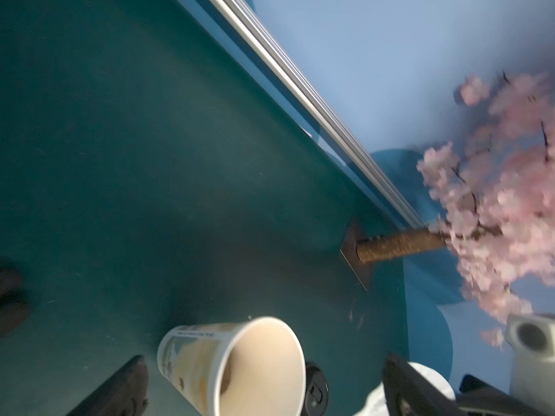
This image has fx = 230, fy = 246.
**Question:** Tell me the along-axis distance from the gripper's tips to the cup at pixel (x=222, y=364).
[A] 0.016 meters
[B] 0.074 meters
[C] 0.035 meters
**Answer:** C

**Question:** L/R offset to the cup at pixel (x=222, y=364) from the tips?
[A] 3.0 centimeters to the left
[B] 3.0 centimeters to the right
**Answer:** A

